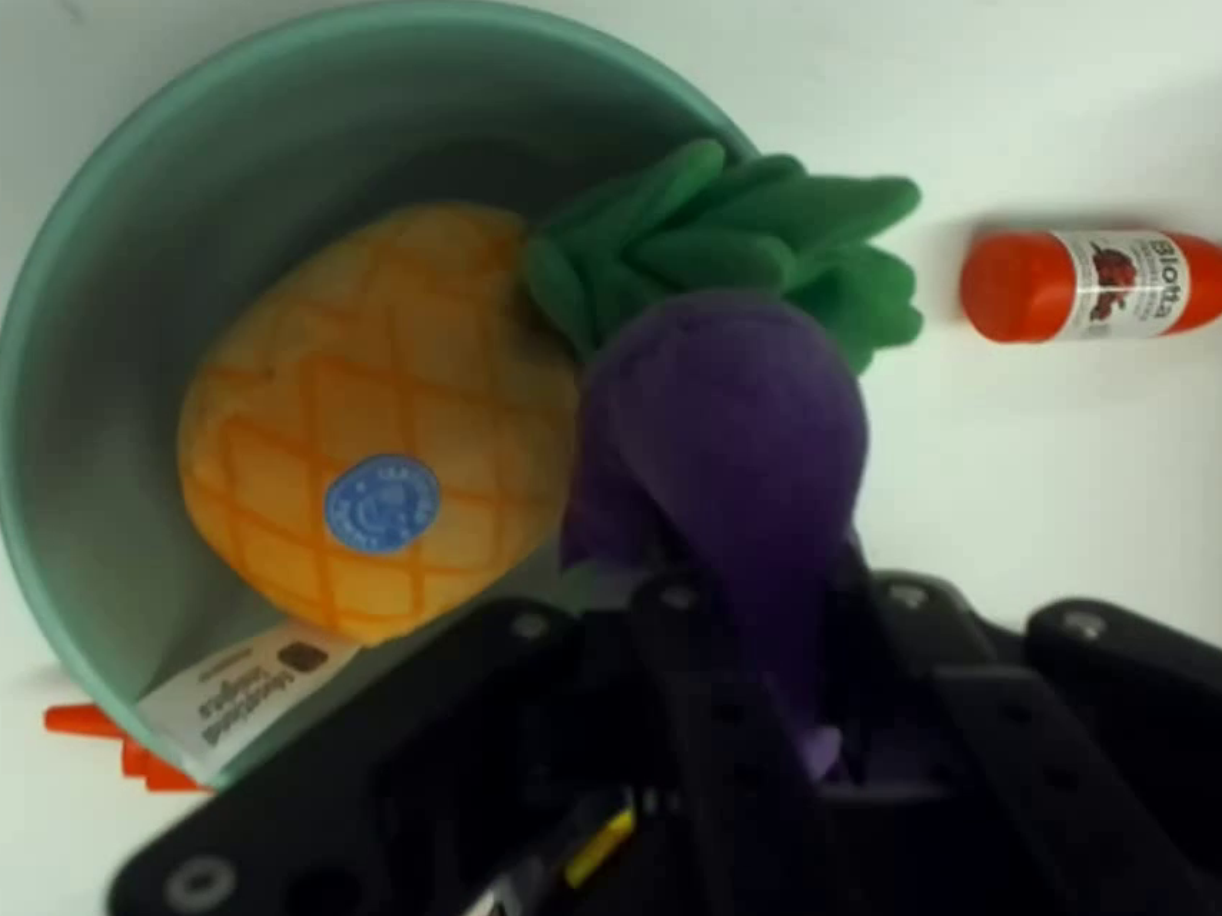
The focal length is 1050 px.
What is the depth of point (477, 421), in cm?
19.6
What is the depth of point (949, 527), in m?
0.352
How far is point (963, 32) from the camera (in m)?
0.302
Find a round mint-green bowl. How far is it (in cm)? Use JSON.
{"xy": [106, 332], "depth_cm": 20.4}
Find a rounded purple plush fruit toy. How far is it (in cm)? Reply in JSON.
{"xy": [736, 432], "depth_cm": 14.2}
